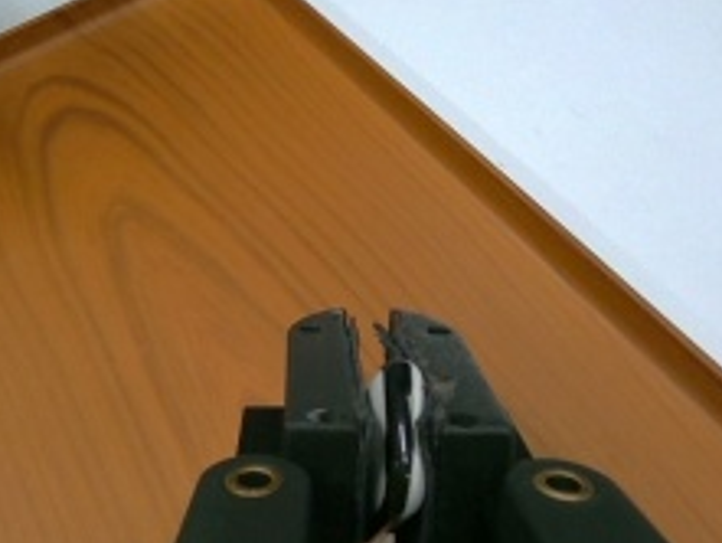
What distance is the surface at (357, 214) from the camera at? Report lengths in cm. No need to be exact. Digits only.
26

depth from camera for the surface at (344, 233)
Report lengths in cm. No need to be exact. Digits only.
26

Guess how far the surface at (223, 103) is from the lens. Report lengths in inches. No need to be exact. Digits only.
12

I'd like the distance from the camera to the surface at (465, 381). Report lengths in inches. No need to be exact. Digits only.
4

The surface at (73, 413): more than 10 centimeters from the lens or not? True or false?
true

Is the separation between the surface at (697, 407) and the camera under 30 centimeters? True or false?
true

